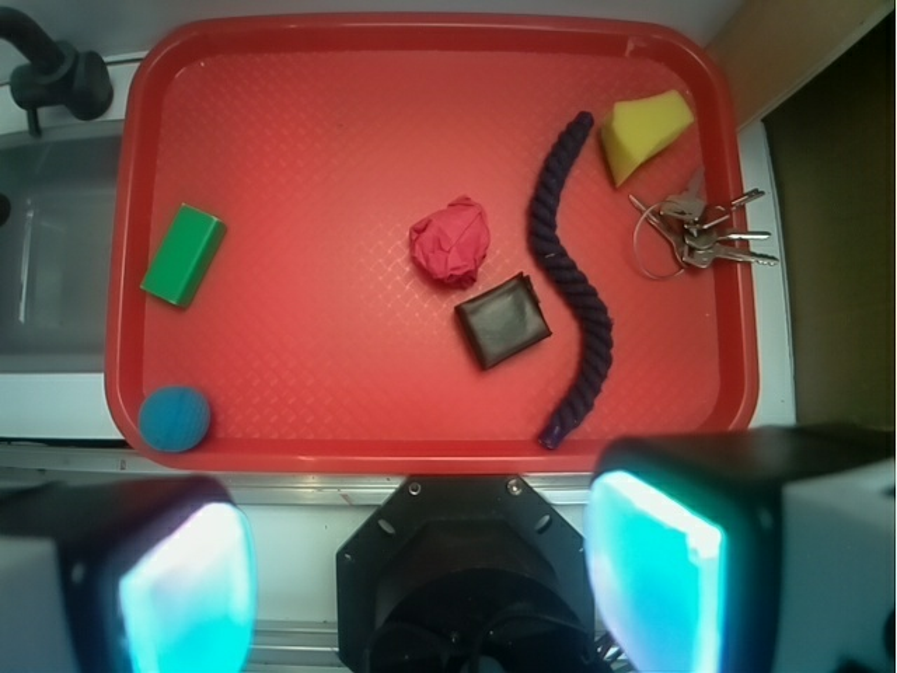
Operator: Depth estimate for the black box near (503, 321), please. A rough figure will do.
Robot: About 28 cm.
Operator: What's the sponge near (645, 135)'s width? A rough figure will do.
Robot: Maybe 4 cm.
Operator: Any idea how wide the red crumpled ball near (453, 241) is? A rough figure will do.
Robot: Just about 5 cm.
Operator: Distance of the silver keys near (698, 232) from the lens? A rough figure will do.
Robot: It's roughly 29 cm from the lens.
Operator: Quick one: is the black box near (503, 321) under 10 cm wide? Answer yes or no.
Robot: yes
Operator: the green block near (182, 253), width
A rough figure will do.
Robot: About 3 cm across.
